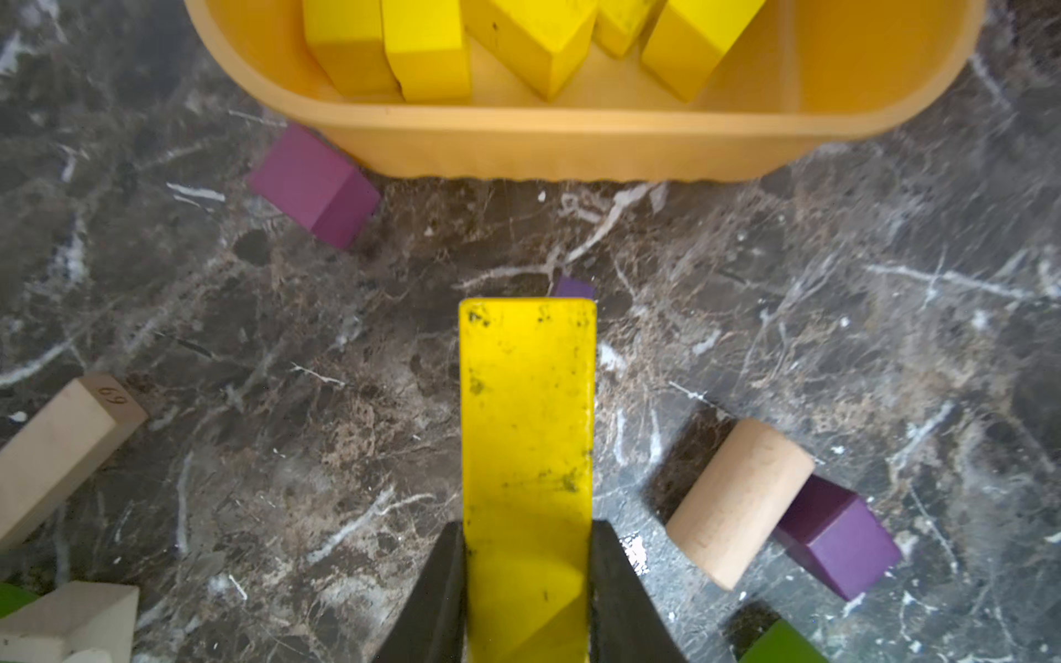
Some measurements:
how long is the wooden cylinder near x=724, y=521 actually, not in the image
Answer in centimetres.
Looks like 5.8 cm.
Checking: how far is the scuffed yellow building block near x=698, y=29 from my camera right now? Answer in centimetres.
Around 14.3 cm.
